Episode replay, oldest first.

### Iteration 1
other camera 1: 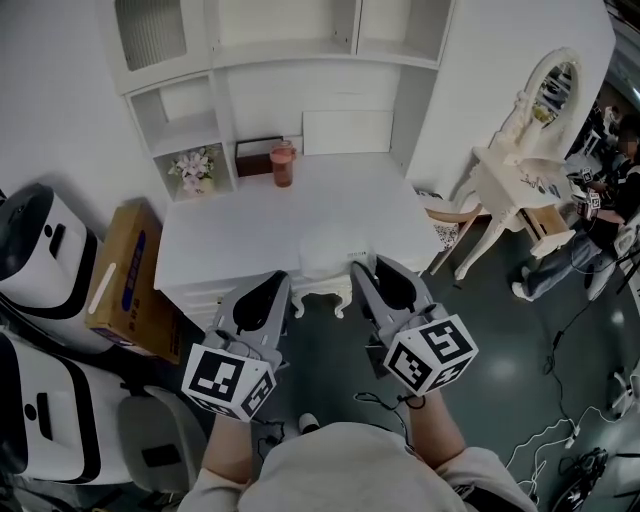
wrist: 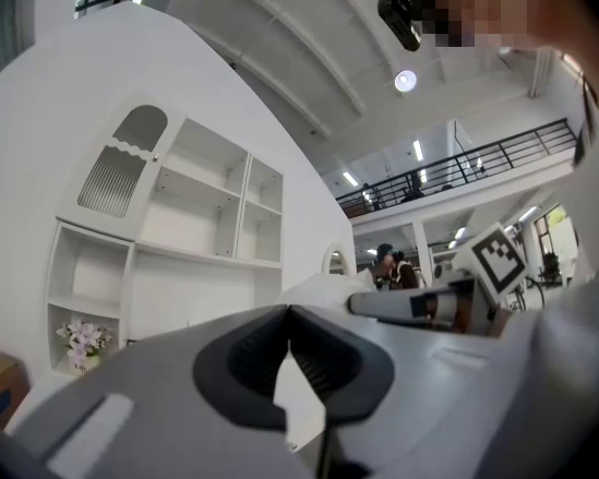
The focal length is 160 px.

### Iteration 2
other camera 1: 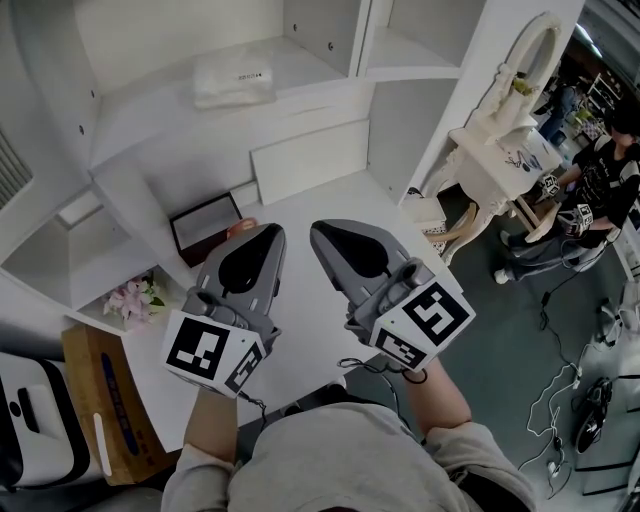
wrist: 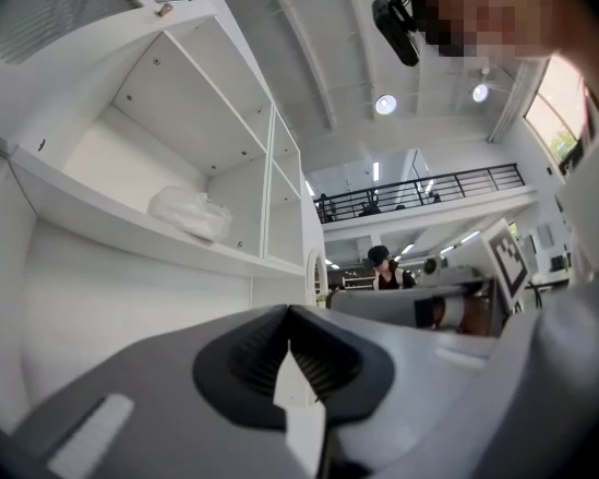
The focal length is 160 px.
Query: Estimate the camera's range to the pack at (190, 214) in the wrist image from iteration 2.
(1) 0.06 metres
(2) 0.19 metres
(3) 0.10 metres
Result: (2)
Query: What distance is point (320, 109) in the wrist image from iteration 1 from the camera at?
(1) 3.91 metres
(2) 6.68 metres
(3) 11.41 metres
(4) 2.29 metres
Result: (1)
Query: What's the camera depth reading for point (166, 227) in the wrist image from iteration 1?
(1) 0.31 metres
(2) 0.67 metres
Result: (2)
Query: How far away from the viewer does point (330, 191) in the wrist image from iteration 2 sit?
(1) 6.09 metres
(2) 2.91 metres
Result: (1)
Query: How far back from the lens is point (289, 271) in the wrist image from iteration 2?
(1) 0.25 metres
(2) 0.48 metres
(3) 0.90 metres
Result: (2)
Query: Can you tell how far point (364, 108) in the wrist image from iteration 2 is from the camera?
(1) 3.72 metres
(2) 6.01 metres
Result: (1)
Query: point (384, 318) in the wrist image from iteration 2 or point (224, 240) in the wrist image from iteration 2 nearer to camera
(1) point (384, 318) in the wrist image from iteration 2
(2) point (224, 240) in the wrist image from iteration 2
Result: (1)
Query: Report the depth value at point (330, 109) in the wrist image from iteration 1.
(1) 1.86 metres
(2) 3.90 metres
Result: (2)
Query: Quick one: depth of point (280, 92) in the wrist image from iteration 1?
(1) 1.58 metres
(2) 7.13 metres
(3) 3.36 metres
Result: (3)
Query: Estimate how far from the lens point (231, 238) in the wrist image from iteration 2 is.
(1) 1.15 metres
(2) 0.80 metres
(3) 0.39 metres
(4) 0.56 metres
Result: (3)
